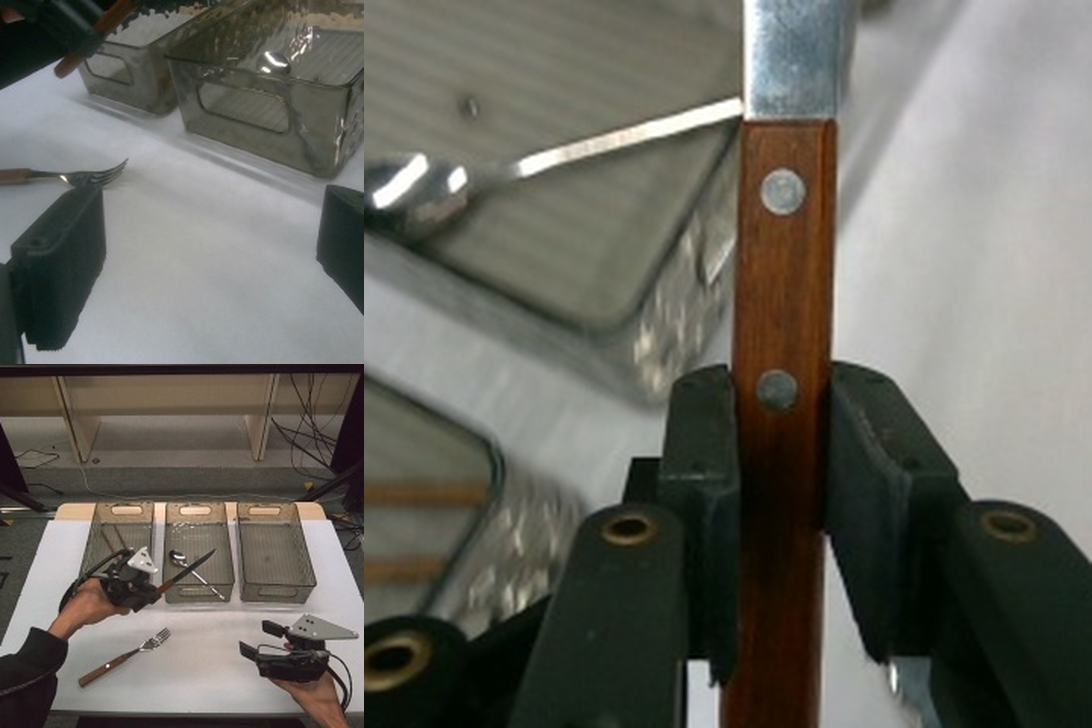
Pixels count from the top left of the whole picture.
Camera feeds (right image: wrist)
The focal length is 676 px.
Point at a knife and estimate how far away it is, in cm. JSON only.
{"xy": [783, 313], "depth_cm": 8.2}
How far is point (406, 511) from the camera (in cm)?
21.4
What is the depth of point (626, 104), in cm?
25.7
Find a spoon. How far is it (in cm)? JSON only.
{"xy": [412, 185], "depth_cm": 25.3}
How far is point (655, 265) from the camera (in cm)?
23.5
